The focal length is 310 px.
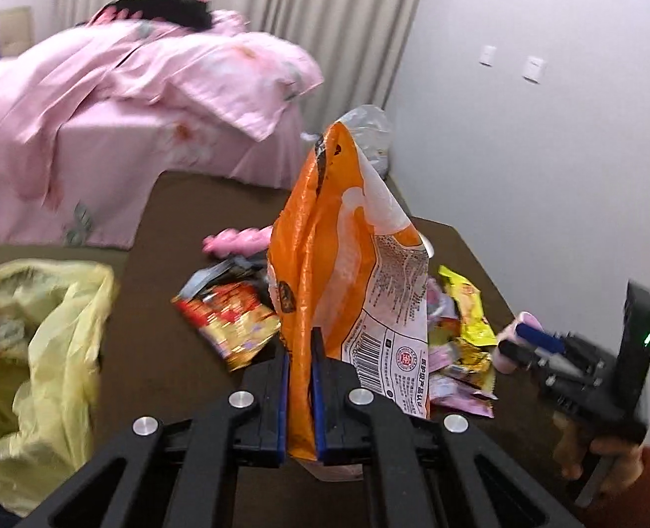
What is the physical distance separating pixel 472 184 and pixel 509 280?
16.74 inches

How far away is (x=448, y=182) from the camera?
123.7 centimetres

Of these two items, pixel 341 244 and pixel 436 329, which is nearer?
pixel 341 244

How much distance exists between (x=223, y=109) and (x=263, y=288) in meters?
0.25

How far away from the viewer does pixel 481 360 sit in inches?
10.95

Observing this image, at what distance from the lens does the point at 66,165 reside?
1.211ft

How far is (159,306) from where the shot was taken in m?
0.23

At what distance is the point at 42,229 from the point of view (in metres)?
0.43

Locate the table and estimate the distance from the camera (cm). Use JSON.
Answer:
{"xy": [180, 227], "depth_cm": 30.4}

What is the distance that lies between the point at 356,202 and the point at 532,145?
0.96 m

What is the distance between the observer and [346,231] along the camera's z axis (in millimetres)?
139

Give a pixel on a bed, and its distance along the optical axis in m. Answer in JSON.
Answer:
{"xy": [90, 114], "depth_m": 0.352}

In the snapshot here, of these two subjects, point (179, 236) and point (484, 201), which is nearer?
point (179, 236)

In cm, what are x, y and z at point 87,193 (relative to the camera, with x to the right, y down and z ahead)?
(-42.1, -13.0, 41.4)

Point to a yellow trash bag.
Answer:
[25, 347]

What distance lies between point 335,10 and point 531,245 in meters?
1.88

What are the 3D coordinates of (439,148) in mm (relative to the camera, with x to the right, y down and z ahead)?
(557, -547, 1315)

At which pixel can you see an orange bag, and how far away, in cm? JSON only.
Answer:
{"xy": [333, 267], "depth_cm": 13.7}

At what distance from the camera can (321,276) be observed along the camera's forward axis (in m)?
0.13

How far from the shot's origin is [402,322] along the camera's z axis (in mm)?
171

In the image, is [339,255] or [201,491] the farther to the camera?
[339,255]
